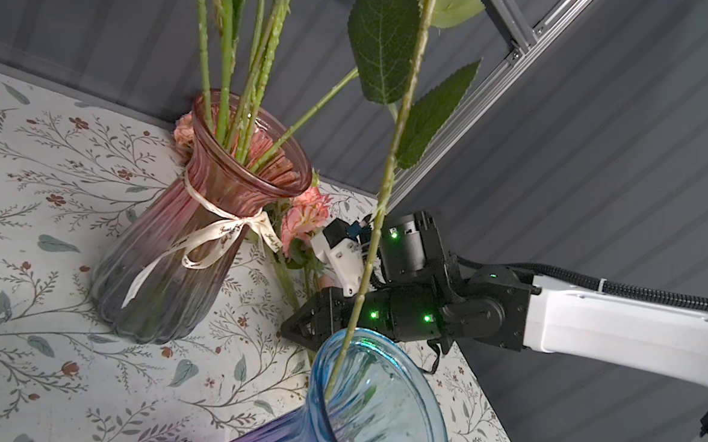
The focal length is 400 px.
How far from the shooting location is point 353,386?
0.247 metres

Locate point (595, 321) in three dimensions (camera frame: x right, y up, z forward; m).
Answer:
(0.209, -0.081, 0.323)

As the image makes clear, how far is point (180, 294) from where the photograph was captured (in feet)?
1.182

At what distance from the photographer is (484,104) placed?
35.23 inches

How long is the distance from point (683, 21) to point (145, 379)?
36.72 inches

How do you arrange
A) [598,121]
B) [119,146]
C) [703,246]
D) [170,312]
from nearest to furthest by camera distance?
[170,312], [119,146], [703,246], [598,121]

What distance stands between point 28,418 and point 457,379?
1.991 ft

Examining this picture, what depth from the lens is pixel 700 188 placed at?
2.023 ft

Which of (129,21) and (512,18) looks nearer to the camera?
(129,21)

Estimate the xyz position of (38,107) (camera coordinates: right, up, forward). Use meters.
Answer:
(-0.348, 0.115, 0.502)

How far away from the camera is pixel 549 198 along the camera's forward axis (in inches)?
30.73

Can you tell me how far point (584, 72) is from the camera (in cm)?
77.4

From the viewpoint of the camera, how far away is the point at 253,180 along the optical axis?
0.302 metres

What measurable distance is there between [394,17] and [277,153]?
7.15 inches

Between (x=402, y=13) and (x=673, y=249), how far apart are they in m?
0.679

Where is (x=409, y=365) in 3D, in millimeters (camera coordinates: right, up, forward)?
(38, -90, 260)

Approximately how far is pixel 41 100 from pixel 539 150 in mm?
793

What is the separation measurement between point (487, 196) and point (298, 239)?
478 mm

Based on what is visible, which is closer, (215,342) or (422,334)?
(422,334)

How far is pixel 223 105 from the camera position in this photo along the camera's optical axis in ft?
0.993

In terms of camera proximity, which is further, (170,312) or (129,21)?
(129,21)

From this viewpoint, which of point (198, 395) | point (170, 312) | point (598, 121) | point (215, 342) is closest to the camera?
point (170, 312)

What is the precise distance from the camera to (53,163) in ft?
1.527
